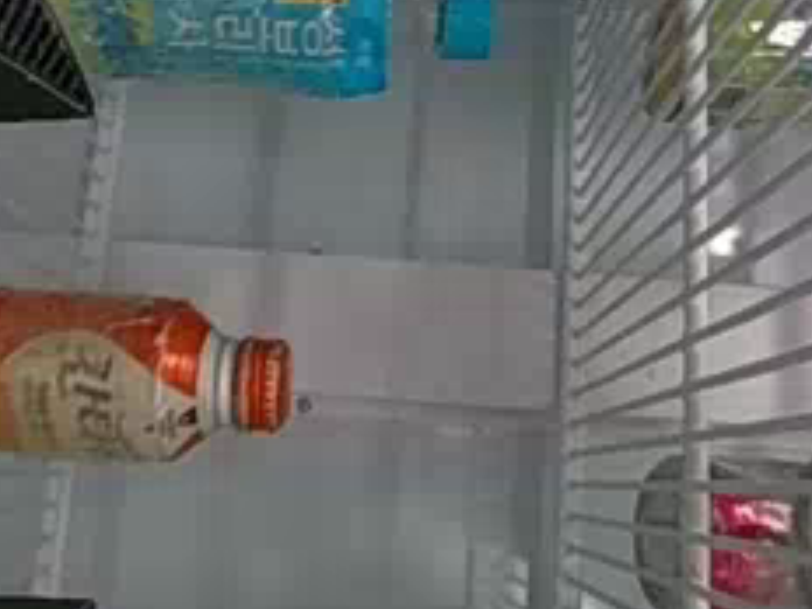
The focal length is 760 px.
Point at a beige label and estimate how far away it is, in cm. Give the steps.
Pixel: (92, 407)
Endpoints: (8, 397), (190, 397)
Size in pixels = 190 − 8 = 182 px
Real size ≈ 6.7 cm
Distance from the camera = focal length × real size ÷ size in pixels = 760 × 6.7 ÷ 182 = 28.0 cm
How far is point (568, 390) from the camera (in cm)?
42.9
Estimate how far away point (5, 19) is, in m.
0.145
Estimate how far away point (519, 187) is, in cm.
48.3
